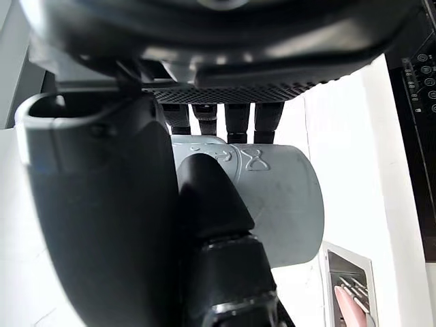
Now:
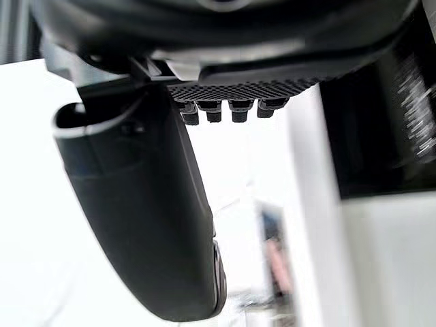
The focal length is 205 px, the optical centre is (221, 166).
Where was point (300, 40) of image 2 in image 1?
on the gripper
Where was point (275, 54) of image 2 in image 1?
on the gripper
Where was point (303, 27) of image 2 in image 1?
on the gripper
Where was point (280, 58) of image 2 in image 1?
on the gripper
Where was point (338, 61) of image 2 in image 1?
on the gripper
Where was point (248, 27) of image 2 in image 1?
on the gripper
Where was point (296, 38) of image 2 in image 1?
on the gripper
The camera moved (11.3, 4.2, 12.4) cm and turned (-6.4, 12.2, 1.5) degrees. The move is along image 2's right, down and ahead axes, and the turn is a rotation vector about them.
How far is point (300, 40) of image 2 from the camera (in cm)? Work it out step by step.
Match in image 1: it moves with the camera, so can't triangulate
Estimated depth ≈ 4.4 cm
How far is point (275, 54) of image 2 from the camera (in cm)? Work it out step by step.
Match in image 1: it moves with the camera, so can't triangulate
Estimated depth ≈ 4.8 cm
